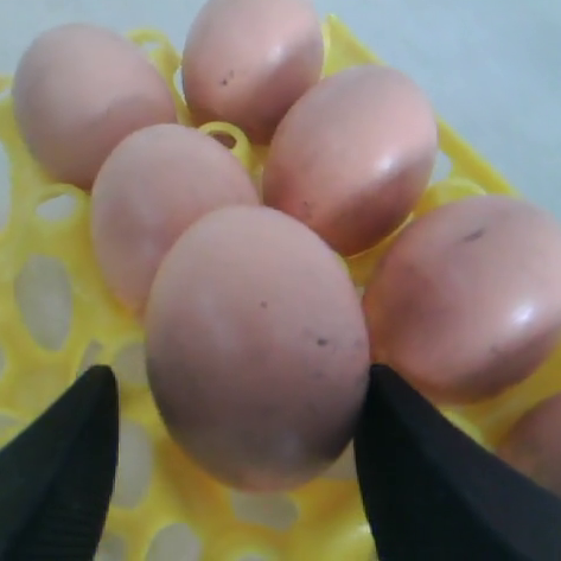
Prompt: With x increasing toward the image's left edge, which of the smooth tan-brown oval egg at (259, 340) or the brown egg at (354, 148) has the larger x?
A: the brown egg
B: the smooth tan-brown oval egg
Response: B

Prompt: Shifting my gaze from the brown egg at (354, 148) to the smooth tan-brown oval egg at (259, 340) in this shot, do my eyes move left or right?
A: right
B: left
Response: B

